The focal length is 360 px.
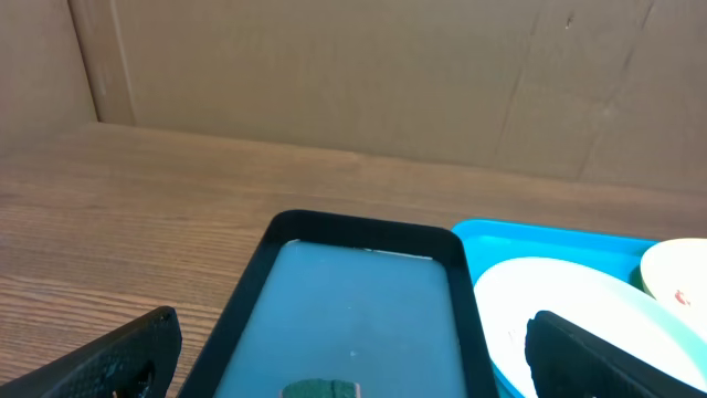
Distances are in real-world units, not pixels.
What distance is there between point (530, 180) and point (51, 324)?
607 mm

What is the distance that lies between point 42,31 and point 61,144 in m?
0.169

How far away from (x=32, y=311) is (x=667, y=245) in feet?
1.978

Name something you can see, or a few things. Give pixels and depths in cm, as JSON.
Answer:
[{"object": "cardboard wall", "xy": [330, 76], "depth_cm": 56.2}]

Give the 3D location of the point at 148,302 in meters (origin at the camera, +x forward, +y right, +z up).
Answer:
(0.302, -0.175, -0.087)

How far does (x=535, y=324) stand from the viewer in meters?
0.093

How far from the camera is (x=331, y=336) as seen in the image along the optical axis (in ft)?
0.926

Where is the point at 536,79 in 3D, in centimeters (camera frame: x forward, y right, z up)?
(52.9, 26.8, 17.9)

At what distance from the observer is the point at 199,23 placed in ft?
1.797

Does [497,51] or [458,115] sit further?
[458,115]

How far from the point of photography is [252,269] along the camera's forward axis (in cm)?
30.1

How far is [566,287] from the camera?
1.116 feet

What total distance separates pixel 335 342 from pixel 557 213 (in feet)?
1.210

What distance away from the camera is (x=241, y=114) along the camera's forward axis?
24.08 inches

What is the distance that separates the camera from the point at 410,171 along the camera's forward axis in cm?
56.2

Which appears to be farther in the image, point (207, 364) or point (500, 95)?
point (500, 95)

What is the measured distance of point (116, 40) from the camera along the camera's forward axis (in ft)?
1.893

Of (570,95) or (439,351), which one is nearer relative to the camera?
(439,351)
